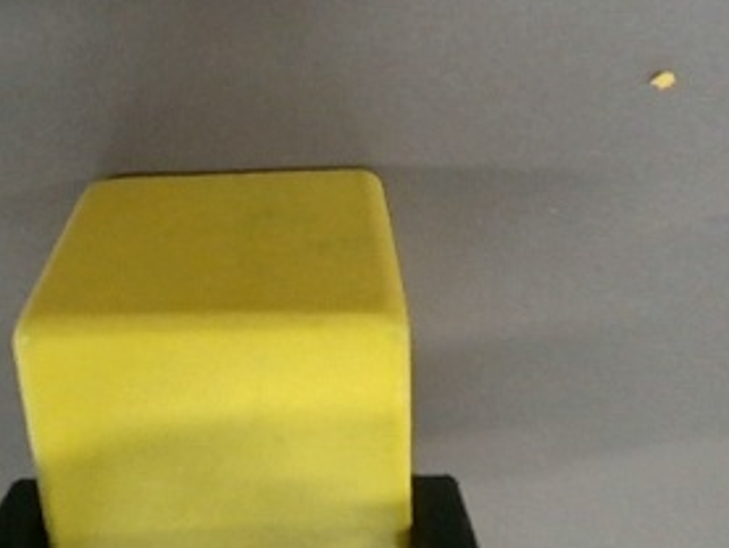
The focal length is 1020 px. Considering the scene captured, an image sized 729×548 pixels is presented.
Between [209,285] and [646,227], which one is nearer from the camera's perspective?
[209,285]

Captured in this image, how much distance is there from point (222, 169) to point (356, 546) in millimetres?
64

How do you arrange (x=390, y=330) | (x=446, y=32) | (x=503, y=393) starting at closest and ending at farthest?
(x=390, y=330), (x=446, y=32), (x=503, y=393)

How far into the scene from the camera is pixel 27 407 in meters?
0.133

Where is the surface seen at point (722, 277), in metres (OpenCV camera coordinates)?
(0.062, 0.000, 0.182)

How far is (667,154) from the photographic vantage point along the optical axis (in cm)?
17.0

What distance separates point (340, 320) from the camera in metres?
0.128

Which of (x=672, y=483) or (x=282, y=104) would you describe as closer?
(x=282, y=104)

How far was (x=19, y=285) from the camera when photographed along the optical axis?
17.6 cm

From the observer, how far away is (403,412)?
0.442 ft

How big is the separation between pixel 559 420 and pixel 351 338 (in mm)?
78

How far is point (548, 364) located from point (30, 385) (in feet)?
0.312

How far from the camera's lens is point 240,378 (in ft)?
0.427

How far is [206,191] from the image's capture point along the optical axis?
0.533ft

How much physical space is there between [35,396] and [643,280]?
104mm

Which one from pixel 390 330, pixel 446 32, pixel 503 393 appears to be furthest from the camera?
pixel 503 393

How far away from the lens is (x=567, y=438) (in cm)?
19.6

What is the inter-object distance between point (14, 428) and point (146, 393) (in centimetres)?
7.1

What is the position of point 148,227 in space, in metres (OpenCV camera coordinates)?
(-0.033, -0.007, 0.152)

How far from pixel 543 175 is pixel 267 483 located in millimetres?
70

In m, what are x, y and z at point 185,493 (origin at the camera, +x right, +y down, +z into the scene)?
(-0.024, 0.029, 0.138)

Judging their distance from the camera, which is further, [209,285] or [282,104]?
[282,104]

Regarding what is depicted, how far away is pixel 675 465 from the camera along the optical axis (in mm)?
200
